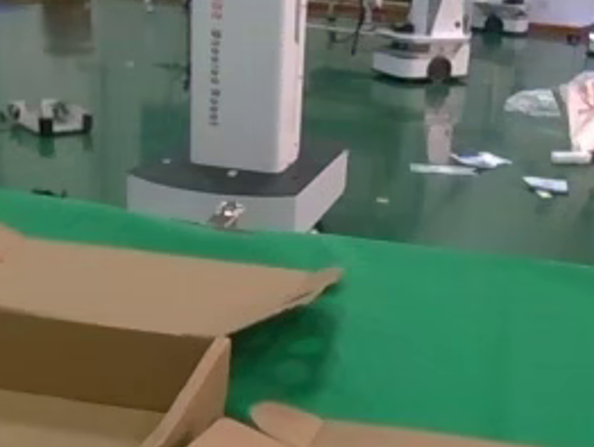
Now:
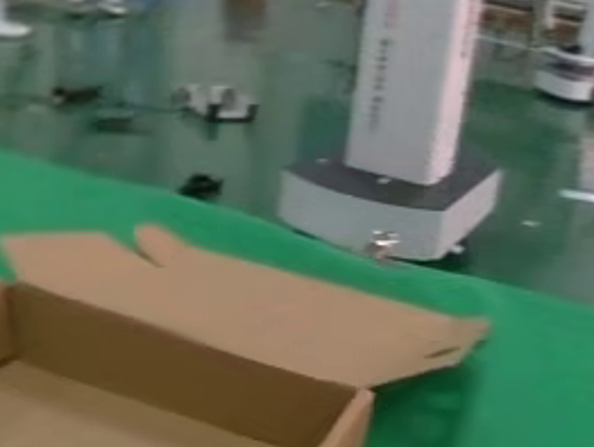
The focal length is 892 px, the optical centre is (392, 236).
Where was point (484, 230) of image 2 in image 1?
[338, 211]
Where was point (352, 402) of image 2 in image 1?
[210, 350]
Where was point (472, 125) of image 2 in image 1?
[315, 112]
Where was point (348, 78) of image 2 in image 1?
[183, 78]
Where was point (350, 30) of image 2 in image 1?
[180, 31]
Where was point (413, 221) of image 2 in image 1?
[267, 209]
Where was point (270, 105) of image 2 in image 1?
[106, 114]
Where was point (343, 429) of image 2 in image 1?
[203, 374]
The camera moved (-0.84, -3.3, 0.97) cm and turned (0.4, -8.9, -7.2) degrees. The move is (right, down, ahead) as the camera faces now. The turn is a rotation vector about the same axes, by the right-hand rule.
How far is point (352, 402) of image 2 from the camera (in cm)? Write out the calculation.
Match in image 1: (210, 350)
Lens distortion: small
With the camera's turn undone = (210, 350) rotated by (-0.4, 8.9, 7.2) degrees = (338, 339)
Parallax in y = 339 − 402 = -63 px
Pixels from centre = 339 − 236 = 103 px
Depth = (focal length × move down − pixels from centre × move ahead) / parallax = (892 × (-3.3) − 103 × 0.97) / (-63) = (-2943.6 − 99.91) / (-63) = -3043.51 / (-63) = 48.3 cm
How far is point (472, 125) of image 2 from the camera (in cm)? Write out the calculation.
Match in image 1: (315, 112)
Lens distortion: small
With the camera's turn undone = (315, 112) rotated by (-0.4, 8.9, 7.2) degrees = (469, 118)
Parallax in y = 118 − 125 = -7 px, too small to triangulate
Depth ≈ 448.2 cm
